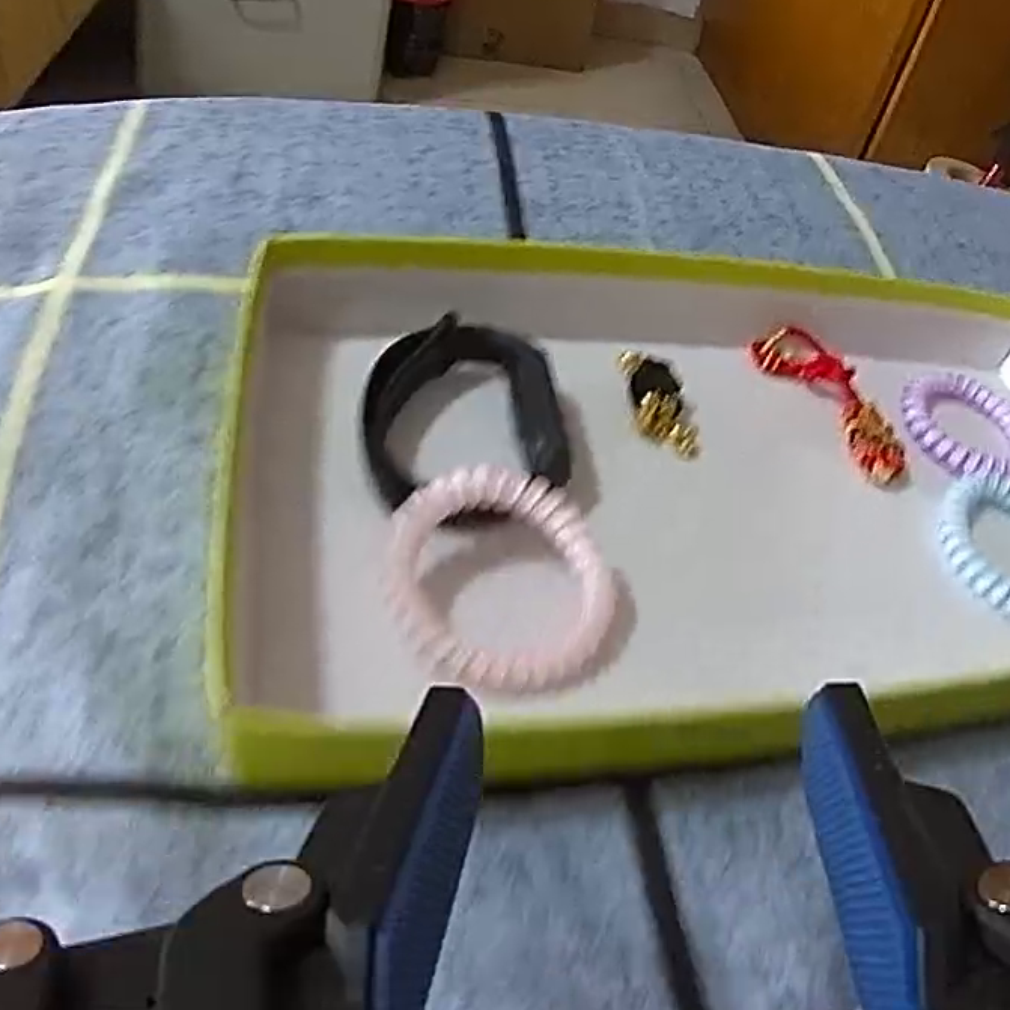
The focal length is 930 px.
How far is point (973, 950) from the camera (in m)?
0.071
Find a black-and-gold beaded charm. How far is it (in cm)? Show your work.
Pixel: (655, 390)
Opposite edges: (640, 352), (675, 452)
Size in pixels = sqrt((675 - 640)^2 + (452 - 352)^2) = 106 px
Physical size: about 3.1 cm
Distance = focal length * physical size / size in pixels = 930 * 3.1 / 106 = 27.2 cm
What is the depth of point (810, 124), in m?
1.267
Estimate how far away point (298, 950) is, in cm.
6.9
